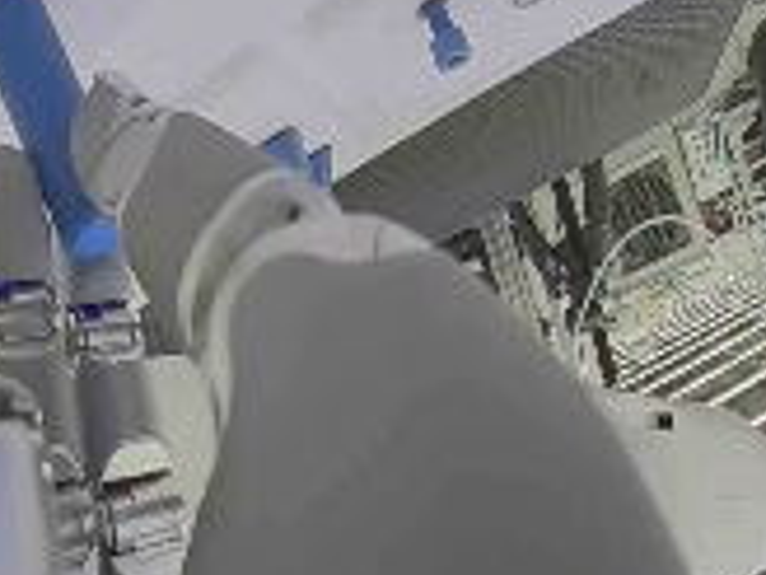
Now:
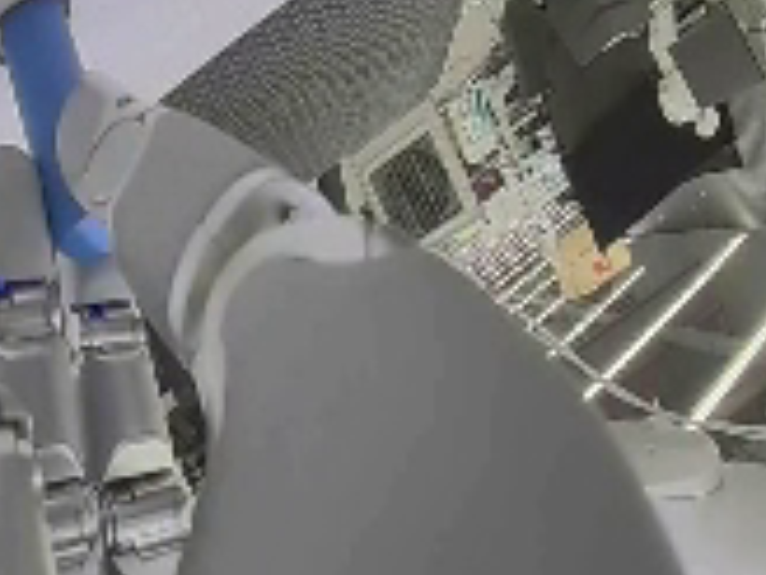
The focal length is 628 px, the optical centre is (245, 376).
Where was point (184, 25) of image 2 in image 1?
[588, 3]
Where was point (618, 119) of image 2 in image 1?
out of view
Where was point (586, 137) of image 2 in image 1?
out of view
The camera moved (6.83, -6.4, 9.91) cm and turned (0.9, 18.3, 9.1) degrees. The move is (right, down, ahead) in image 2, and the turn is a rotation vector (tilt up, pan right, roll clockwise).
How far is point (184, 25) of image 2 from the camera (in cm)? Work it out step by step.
Match in image 1: (588, 3)
Lens distortion: too large to triangulate
Depth by eye ≈ 18.0 cm
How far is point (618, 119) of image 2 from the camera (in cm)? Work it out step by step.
Match in image 1: out of view, so can't triangulate
Depth by eye ≈ 235.6 cm
